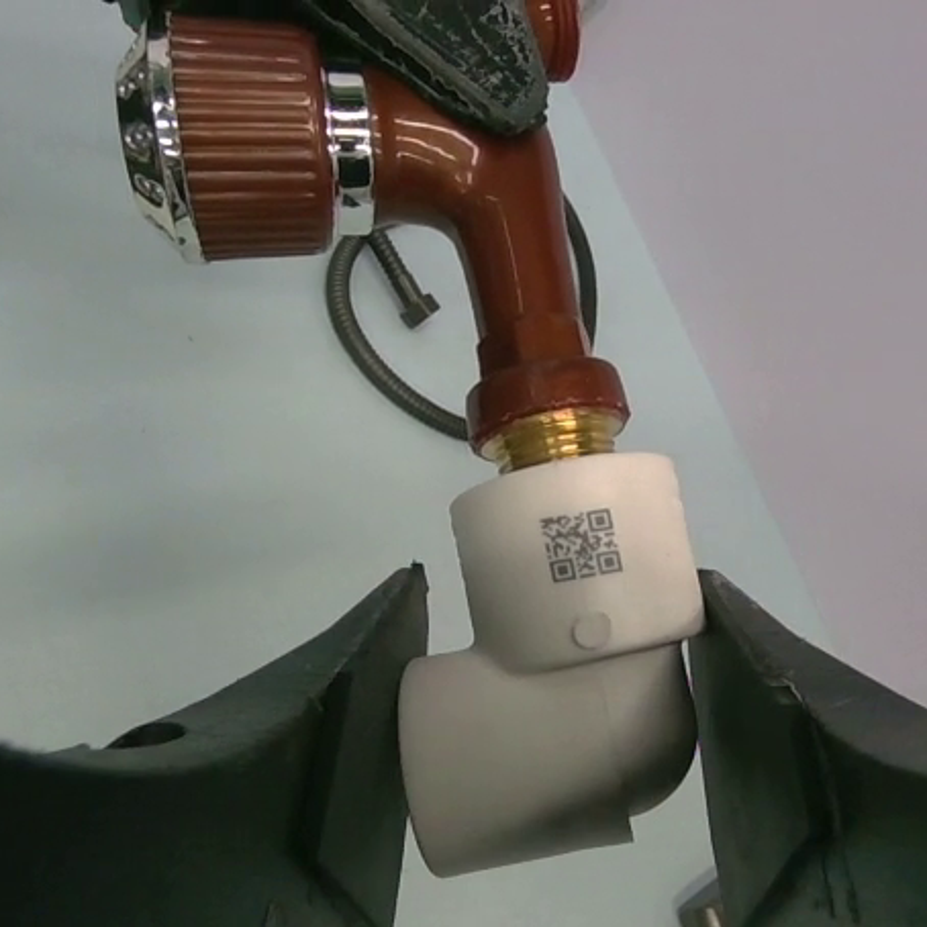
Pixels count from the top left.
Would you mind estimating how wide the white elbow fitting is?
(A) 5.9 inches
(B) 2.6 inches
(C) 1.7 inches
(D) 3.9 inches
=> C
